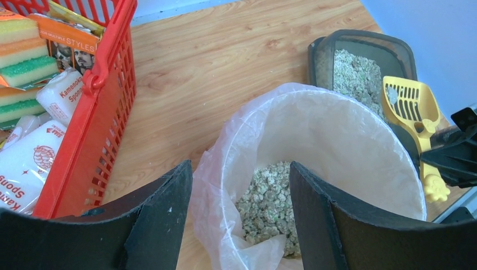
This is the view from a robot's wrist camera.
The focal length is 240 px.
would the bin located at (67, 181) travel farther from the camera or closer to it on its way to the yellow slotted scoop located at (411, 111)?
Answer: Farther
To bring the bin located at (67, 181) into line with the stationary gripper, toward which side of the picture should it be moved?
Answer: Right
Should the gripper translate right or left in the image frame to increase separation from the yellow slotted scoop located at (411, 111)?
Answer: Left
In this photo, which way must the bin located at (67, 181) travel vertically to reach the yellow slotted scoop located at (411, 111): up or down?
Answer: Up
